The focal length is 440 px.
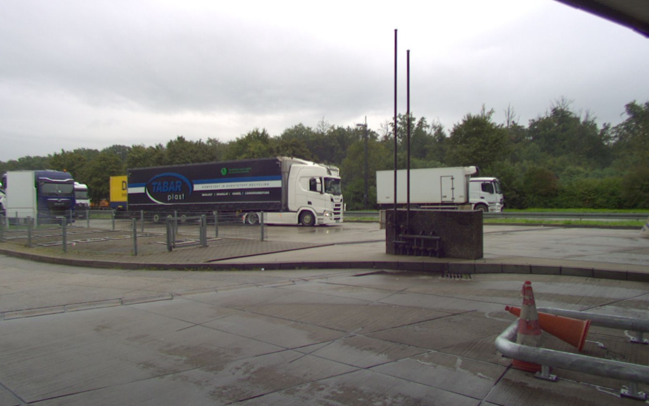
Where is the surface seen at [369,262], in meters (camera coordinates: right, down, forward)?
(0.97, 1.25, 9.71)

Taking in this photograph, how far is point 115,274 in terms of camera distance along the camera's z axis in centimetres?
937

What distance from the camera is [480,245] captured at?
996 centimetres

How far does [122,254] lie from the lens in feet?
37.1

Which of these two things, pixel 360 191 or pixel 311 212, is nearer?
pixel 311 212

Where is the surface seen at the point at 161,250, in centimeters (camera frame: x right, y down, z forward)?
(-450, 125, 1195)

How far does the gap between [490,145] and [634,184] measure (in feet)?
37.8

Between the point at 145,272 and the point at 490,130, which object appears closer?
the point at 145,272

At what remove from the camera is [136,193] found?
31.4m

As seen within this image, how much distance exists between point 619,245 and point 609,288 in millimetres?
8018

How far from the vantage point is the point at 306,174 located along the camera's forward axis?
1008 inches

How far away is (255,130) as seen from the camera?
57702 mm

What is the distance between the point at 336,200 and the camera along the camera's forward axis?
87.6ft

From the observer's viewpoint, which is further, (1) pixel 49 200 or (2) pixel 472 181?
(2) pixel 472 181

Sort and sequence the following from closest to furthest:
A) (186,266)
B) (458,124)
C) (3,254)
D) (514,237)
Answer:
1. (186,266)
2. (3,254)
3. (514,237)
4. (458,124)

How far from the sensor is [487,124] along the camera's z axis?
45.0 metres

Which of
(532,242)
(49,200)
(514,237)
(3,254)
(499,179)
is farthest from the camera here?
(499,179)

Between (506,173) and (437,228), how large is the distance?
113 ft

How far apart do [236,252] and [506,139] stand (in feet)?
126

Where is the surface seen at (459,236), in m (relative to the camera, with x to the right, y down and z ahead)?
(2.93, 0.71, 9.92)

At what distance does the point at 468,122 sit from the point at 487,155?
451 centimetres

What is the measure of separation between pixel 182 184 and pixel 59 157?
56.1 metres

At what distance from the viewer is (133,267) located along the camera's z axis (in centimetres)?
983
